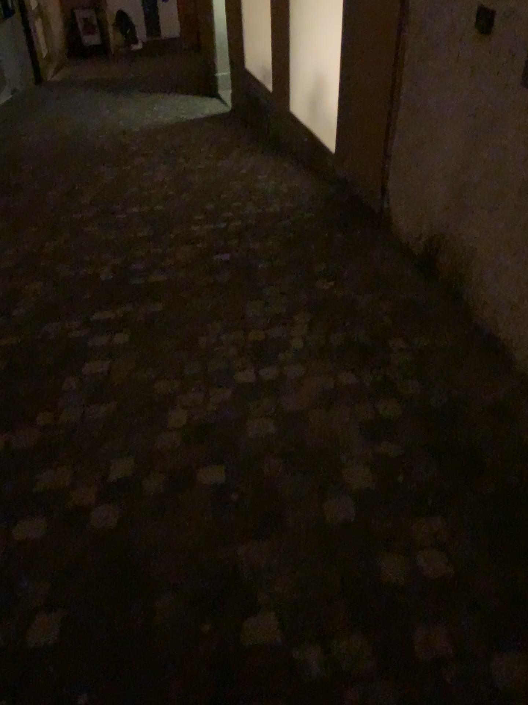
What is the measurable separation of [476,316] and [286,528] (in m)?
1.31

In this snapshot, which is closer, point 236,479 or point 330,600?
point 330,600

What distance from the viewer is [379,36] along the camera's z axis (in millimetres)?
3396

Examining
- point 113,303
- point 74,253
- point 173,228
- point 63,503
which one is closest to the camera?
point 63,503

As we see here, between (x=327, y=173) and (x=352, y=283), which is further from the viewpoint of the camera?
(x=327, y=173)

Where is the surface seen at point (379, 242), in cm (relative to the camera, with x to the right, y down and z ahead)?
(65, -57, 328)

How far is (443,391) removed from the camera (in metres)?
2.04

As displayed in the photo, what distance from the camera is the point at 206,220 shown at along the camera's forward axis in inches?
147

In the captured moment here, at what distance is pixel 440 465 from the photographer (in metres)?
1.73

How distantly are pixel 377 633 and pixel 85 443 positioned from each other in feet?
3.53

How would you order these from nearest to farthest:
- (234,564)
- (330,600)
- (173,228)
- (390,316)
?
1. (330,600)
2. (234,564)
3. (390,316)
4. (173,228)

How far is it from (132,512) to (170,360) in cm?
78

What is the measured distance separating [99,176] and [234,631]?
428cm

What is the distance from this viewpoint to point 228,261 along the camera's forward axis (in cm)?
313

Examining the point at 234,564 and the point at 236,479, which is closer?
the point at 234,564

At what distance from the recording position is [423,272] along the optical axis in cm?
279

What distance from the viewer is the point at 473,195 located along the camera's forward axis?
2285 millimetres

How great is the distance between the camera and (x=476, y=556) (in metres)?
1.46

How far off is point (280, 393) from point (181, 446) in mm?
411

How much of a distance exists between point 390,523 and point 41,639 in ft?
2.93

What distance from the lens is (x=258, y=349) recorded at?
2.34m

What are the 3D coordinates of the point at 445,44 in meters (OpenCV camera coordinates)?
(0.76, -1.25, 2.44)

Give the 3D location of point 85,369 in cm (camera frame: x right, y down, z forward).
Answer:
(-70, 9, 229)
